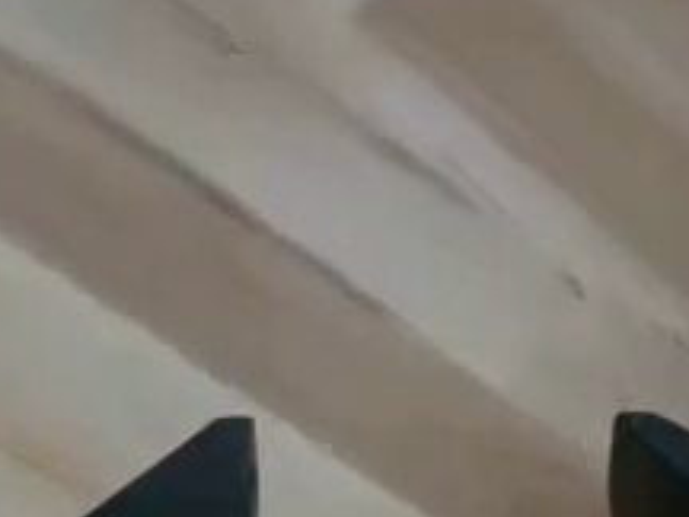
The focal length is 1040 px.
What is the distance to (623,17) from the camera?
0.274 m

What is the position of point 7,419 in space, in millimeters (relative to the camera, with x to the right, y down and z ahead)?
(-93, 45, 286)

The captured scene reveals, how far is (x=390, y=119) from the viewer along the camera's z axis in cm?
27.4

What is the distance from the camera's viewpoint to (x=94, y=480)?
0.295 meters

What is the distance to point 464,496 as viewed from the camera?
1.019ft

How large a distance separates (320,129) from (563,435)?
4.66 inches

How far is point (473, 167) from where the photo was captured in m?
0.281

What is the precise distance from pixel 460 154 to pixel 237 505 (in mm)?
201

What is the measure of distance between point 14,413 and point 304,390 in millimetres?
81

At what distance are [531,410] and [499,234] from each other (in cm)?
5.6

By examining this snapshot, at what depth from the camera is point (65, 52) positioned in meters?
0.260

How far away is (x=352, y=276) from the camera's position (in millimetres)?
286

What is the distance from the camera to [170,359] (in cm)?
28.7

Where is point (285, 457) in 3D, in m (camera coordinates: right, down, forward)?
(-0.017, 0.058, 0.300)

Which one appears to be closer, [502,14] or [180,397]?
[502,14]

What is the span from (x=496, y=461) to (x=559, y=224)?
2.92 inches

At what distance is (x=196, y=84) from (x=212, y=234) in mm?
40

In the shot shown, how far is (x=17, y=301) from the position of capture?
27.7 cm

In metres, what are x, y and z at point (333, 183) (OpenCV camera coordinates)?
(-0.003, -0.020, 0.278)
